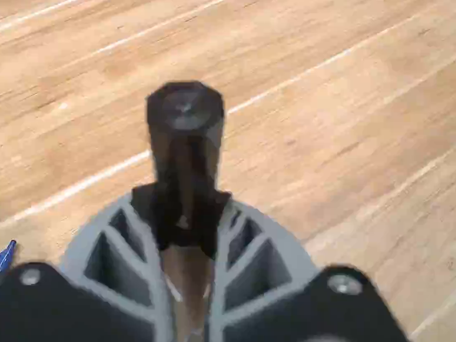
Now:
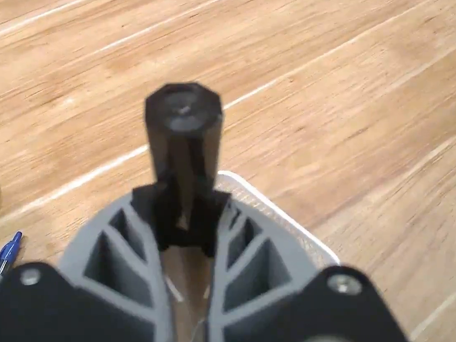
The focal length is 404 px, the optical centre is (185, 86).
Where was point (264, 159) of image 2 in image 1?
[255, 173]
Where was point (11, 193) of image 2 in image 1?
[6, 200]
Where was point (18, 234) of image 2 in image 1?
[13, 243]
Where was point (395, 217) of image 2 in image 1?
[380, 236]
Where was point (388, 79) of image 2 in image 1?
[380, 94]
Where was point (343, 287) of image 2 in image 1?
on the gripper
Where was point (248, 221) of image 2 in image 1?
on the gripper
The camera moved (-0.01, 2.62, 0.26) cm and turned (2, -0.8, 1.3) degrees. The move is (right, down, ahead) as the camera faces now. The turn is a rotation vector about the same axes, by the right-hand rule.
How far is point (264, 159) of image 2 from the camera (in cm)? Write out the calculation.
Same point in image 1: (255, 173)
Lens distortion: small
Without the rotation = (255, 173) rotated by (-2, 0.8, -1.3) degrees = (264, 186)
Shift in y = 186 - 159 = 27 px
Pixels from centre = 186 - 86 = 100 px
Depth = (focal length * move down - pixels from centre * move ahead) / shift = (404 * 2.62 - 100 * 0.26) / 27 = (1058.48 - 26) / 27 = 1032.48 / 27 = 38.2 cm
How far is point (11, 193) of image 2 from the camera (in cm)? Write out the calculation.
Same point in image 1: (6, 200)
Lens distortion: too large to triangulate
Depth by eye: about 39.0 cm
